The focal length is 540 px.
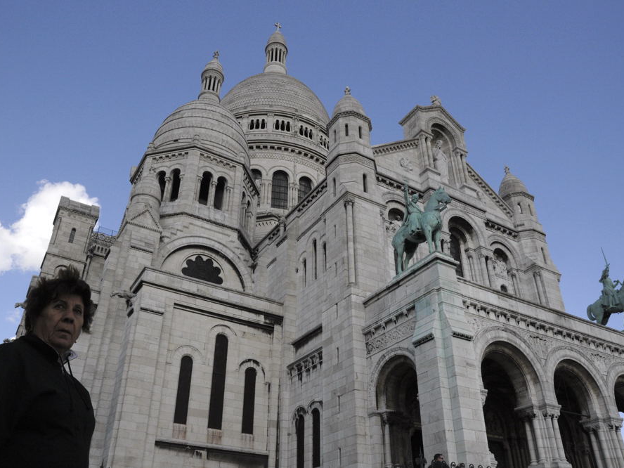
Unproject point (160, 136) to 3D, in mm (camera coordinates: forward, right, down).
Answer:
(35823, -10066, -6471)

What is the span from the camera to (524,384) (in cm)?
1879

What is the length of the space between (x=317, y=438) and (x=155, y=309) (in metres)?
8.82

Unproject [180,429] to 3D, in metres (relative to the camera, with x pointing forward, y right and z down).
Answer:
(22.14, -5.38, 8.04)

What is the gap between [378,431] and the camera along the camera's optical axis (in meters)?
18.9

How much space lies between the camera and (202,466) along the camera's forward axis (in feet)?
72.1

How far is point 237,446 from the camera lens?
23.1m

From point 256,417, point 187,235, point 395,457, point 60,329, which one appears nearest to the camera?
point 60,329

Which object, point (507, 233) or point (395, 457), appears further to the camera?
point (507, 233)

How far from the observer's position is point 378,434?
18.9 metres

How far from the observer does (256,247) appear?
33.4 metres

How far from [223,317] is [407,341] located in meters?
10.4

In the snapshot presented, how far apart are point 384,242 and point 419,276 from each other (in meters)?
5.62

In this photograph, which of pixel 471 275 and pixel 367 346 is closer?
pixel 367 346

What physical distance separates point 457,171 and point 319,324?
1291 cm

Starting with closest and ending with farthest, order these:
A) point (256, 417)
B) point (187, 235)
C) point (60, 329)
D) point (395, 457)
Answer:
point (60, 329) < point (395, 457) < point (256, 417) < point (187, 235)

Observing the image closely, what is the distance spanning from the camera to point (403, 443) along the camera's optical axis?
1914 centimetres

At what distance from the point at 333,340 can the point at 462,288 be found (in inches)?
234

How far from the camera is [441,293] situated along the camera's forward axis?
58.6 ft

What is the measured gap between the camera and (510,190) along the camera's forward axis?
33220mm

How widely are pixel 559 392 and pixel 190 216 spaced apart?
20.7 meters

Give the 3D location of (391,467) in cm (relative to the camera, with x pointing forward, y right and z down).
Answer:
(1833, 268, 793)

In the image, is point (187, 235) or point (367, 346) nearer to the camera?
point (367, 346)
